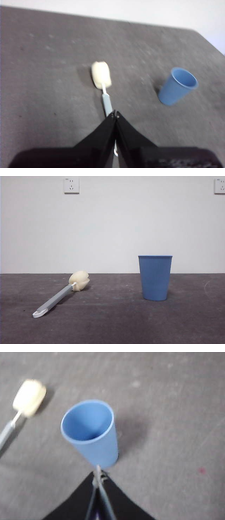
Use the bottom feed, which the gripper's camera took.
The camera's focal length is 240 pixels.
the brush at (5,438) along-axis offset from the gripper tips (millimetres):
357
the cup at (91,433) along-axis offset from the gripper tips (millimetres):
272
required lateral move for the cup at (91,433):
left
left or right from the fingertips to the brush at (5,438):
left
